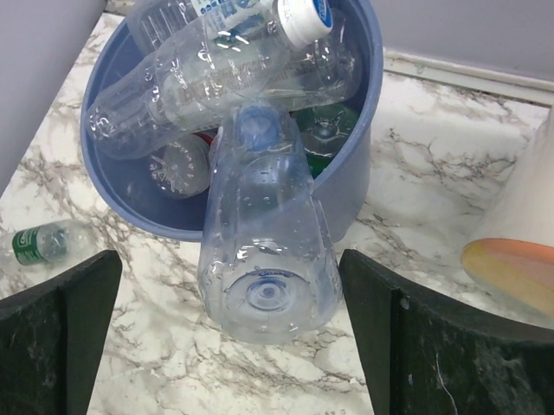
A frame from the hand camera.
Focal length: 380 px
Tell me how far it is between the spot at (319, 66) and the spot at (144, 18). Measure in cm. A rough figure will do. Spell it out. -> fourteen centimetres
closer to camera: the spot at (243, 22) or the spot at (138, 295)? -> the spot at (243, 22)
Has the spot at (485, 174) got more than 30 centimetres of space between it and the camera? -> yes
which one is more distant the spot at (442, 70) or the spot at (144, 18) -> the spot at (442, 70)
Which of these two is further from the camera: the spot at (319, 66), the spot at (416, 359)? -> the spot at (319, 66)
